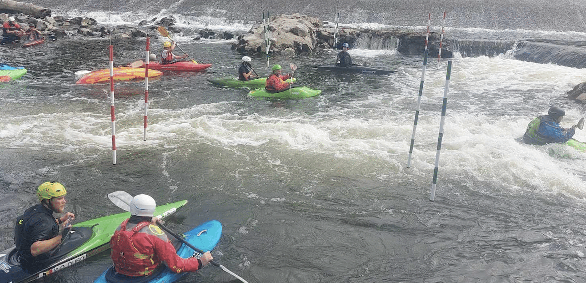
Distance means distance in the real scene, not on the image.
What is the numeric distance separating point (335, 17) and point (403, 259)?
18.2m

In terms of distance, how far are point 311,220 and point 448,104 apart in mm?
6231

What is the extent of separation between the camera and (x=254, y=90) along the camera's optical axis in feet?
37.0

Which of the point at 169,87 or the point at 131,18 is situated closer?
the point at 169,87

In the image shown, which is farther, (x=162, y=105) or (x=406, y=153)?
(x=162, y=105)

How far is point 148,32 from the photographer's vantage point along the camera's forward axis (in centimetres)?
2083

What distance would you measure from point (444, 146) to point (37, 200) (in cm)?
578

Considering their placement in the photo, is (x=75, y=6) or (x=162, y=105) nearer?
(x=162, y=105)

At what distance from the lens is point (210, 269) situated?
4720 millimetres

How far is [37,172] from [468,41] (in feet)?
47.0

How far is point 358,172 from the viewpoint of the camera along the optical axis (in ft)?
22.8

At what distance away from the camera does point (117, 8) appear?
24.8 m

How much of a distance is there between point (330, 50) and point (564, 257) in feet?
45.9

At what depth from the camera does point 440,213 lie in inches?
226

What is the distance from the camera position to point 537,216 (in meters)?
5.61

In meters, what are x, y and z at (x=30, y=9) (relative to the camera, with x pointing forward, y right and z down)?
(23.61, -12.41, -6.24)

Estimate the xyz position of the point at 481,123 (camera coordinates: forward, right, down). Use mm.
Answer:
(9185, 3506, -334)

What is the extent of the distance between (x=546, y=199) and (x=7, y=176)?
22.6ft

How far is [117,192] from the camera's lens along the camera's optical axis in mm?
4852

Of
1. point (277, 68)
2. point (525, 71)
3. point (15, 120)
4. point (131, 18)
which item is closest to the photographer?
point (15, 120)

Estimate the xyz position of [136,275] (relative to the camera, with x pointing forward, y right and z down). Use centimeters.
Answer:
(398, -124, 106)

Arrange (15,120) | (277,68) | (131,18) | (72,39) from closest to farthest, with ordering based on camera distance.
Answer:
1. (15,120)
2. (277,68)
3. (72,39)
4. (131,18)

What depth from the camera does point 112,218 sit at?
523cm
